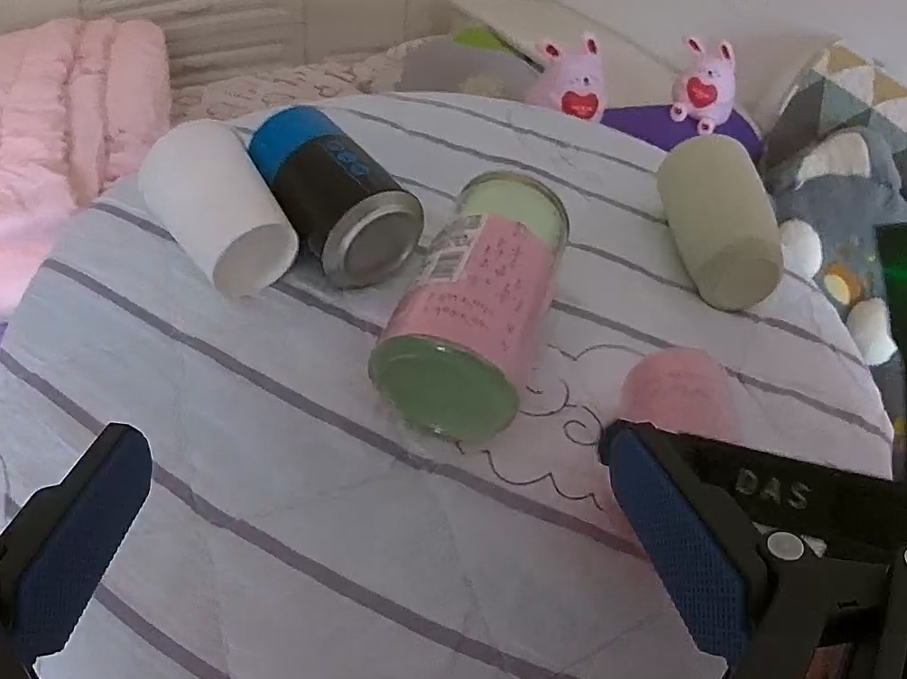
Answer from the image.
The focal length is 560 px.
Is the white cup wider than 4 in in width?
No
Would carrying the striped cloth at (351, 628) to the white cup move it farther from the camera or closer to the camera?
Farther
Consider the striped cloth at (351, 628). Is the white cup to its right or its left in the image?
Left
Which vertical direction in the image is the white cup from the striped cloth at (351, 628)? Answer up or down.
Up
